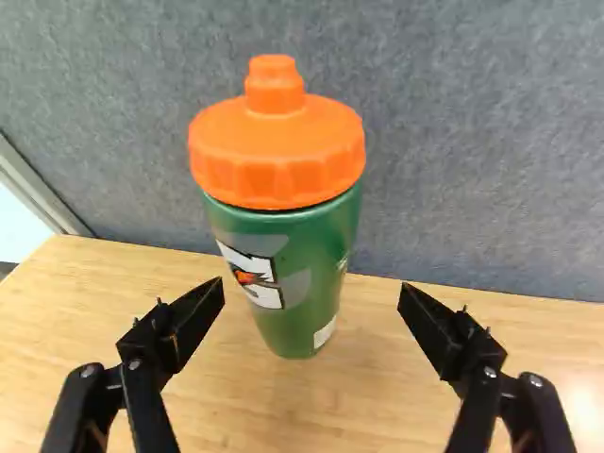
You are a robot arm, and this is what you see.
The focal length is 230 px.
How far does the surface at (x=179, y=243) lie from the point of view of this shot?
It's 318 mm away.
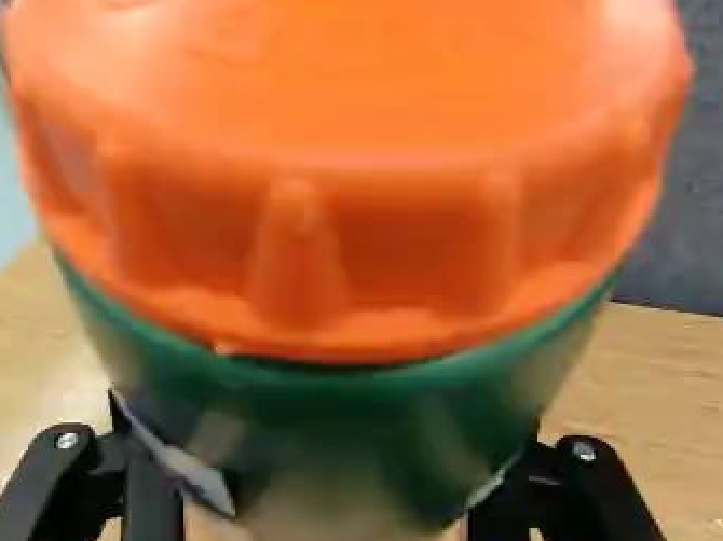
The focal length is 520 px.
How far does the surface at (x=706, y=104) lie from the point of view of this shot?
It's 409 mm away.
